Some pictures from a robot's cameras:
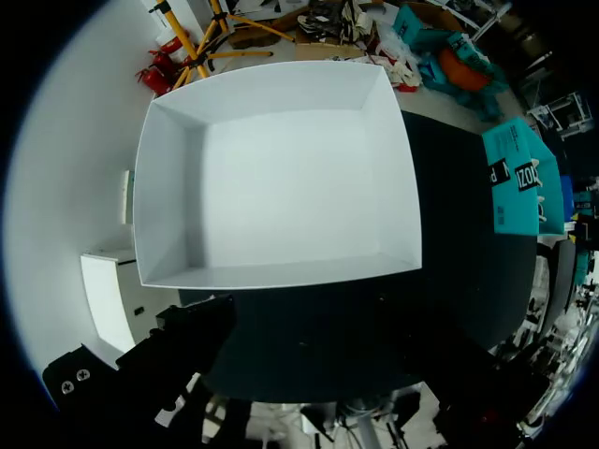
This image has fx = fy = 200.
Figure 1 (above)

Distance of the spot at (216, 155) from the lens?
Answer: 338mm
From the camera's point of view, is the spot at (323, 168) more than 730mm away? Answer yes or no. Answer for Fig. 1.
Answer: no
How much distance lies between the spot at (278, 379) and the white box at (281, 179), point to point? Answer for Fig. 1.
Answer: 424mm
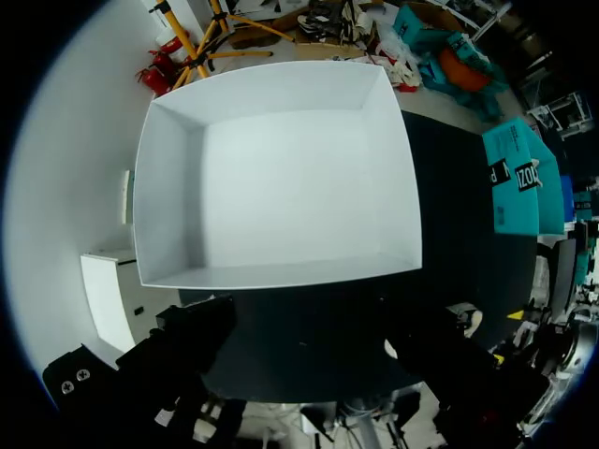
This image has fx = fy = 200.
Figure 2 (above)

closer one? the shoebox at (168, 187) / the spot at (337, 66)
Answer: the spot at (337, 66)
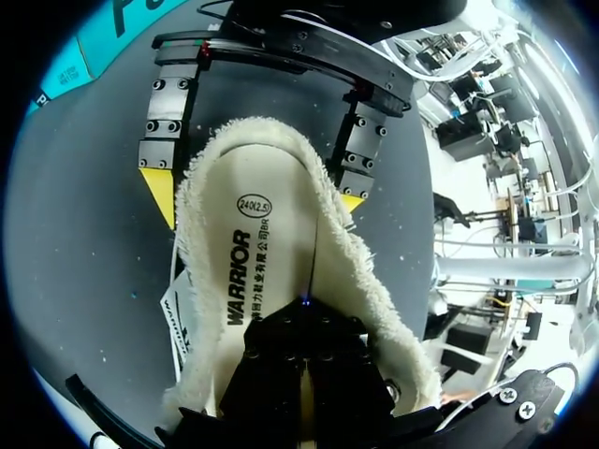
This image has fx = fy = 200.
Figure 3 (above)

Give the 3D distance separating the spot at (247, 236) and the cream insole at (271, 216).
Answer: 16mm
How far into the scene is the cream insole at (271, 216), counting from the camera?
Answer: 96mm
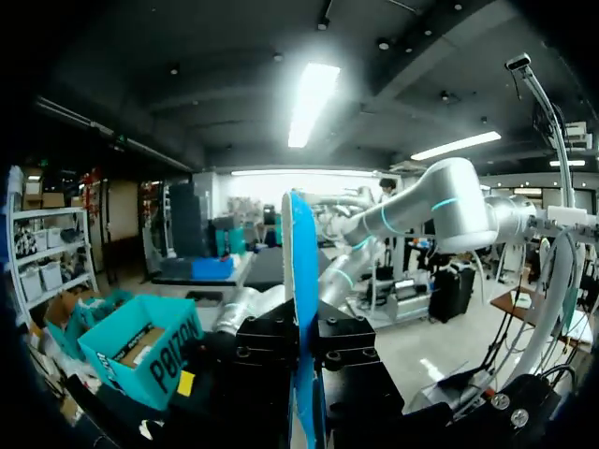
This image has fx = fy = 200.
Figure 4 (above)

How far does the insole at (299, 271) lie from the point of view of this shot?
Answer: 92mm
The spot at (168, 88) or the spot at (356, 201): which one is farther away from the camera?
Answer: the spot at (168, 88)
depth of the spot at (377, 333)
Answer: 1666mm
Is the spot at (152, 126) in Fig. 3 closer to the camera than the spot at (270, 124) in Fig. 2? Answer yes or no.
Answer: yes
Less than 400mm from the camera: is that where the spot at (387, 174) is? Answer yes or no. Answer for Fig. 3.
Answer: yes
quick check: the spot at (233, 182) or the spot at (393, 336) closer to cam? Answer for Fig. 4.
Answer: the spot at (393, 336)
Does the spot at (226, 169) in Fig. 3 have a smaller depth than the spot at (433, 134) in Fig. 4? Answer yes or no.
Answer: yes
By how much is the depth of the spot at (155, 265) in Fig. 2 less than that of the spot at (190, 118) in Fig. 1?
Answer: 54mm
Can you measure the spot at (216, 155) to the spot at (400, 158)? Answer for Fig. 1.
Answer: 320mm
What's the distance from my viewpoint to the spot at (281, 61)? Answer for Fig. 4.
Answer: 1729mm
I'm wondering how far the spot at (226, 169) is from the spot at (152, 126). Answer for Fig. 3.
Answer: 44mm
